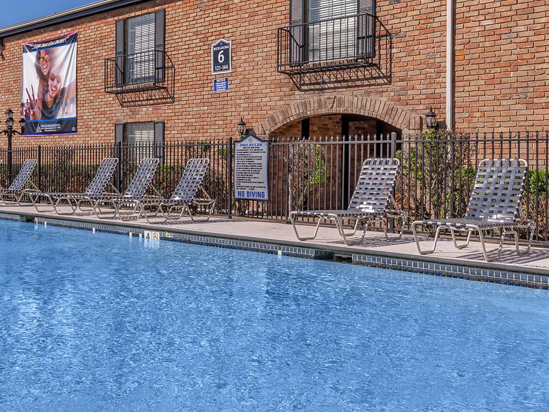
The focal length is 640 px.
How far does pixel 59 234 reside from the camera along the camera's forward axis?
11048 millimetres

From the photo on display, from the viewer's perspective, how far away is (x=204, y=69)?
1460 centimetres

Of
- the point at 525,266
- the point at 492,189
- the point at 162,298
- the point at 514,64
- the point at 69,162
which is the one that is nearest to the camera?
the point at 162,298

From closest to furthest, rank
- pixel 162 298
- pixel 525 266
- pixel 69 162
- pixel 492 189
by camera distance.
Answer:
pixel 162 298
pixel 525 266
pixel 492 189
pixel 69 162

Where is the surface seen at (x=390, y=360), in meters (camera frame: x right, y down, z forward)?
(0.76, 1.04, 4.57)

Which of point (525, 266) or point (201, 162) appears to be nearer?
point (525, 266)

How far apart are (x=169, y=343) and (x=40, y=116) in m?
15.3

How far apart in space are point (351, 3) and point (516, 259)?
6.55m

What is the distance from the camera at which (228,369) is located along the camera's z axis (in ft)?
13.7

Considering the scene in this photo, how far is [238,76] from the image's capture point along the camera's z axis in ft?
46.0

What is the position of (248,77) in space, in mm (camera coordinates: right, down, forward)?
(-569, -2765, 13847)

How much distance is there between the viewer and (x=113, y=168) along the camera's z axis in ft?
44.9

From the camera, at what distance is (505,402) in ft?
12.7

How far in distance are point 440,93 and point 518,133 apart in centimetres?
148

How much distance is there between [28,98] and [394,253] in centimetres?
1408

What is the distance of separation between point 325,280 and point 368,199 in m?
2.54

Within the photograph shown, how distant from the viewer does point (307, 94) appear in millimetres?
12972

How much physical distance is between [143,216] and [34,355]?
8.72m

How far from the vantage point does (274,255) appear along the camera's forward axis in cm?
902

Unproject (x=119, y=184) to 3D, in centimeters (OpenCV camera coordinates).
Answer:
(-382, -54, 1552)

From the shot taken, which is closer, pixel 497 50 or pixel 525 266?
pixel 525 266

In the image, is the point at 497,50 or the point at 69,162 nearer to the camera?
the point at 497,50

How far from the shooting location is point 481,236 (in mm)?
7915
